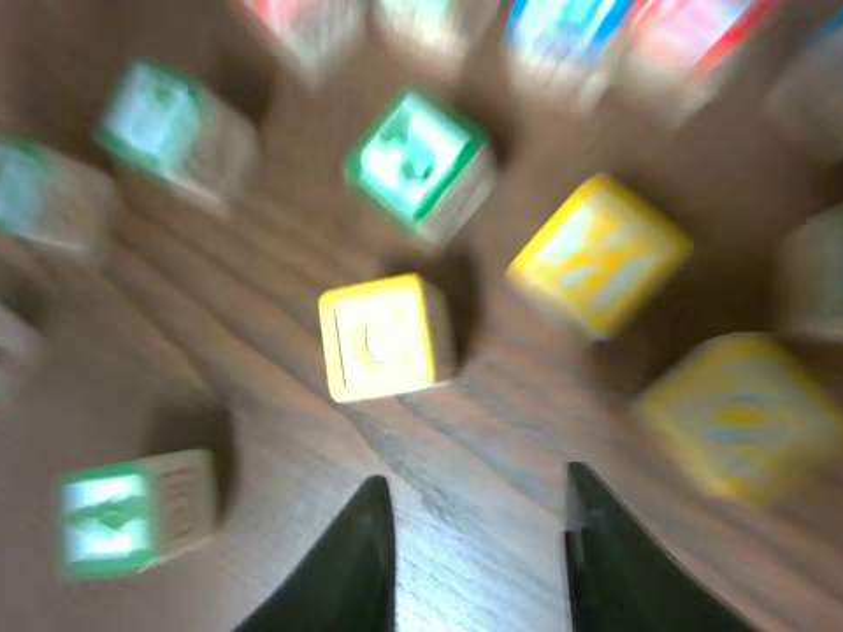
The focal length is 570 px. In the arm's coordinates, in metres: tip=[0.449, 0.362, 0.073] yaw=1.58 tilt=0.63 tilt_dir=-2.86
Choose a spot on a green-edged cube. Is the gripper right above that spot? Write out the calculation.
Green-edged cube: pixel (420, 167)
Spot straight below the gripper: (516, 475)
Gap right in the picture: about -0.022 m
Gap up in the picture: about 0.085 m
Picture right, in the arm's axes = (cos(yaw), sin(yaw)) = (cos(1.58), sin(1.58)) = (-0.009, 1.000)
Picture up, in the arm's axes = (-sin(yaw), cos(yaw)) = (-1.000, -0.009)
Move = gap right * picture right + gap up * picture up = -0.022 * (-0.009, 1.000) + 0.085 * (-1.000, -0.009) = (-0.085, -0.023) m
Goal = tip + move = (0.449, 0.362) + (-0.085, -0.023) = (0.364, 0.339) m
Distance to move = sqrt((-0.085)^2 + (-0.023)^2) = 0.088 m
Lined up (within 0.02 m)? 0.088 >= 0.02, so no
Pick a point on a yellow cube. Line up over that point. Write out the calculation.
Yellow cube: pixel (606, 251)
Spot straight below the gripper: (516, 475)
Gap right in the picture: about 0.028 m
Gap up in the picture: about 0.059 m
Picture right, in the arm's axes = (cos(yaw), sin(yaw)) = (cos(1.58), sin(1.58)) = (-0.009, 1.000)
Picture up, in the arm's axes = (-sin(yaw), cos(yaw)) = (-1.000, -0.009)
Move = gap right * picture right + gap up * picture up = 0.028 * (-0.009, 1.000) + 0.059 * (-1.000, -0.009) = (-0.059, 0.027) m
Goal = tip + move = (0.449, 0.362) + (-0.059, 0.027) = (0.390, 0.389) m
Distance to move = sqrt((-0.059)^2 + 0.027^2) = 0.065 m
Lined up to begin with (within 0.02 m)? 0.065 >= 0.02, so no
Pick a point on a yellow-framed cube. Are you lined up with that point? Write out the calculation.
Yellow-framed cube: pixel (747, 422)
Spot straight below the gripper: (516, 475)
Gap right in the picture: about 0.058 m
Gap up in the picture: about 0.016 m
Picture right, in the arm's axes = (cos(yaw), sin(yaw)) = (cos(1.58), sin(1.58)) = (-0.009, 1.000)
Picture up, in the arm's axes = (-sin(yaw), cos(yaw)) = (-1.000, -0.009)
Move = gap right * picture right + gap up * picture up = 0.058 * (-0.009, 1.000) + 0.016 * (-1.000, -0.009) = (-0.017, 0.058) m
Goal = tip + move = (0.449, 0.362) + (-0.017, 0.058) = (0.432, 0.420) m
Distance to move = sqrt((-0.017)^2 + 0.058^2) = 0.060 m
Lined up (within 0.02 m)? 0.060 >= 0.02, so no
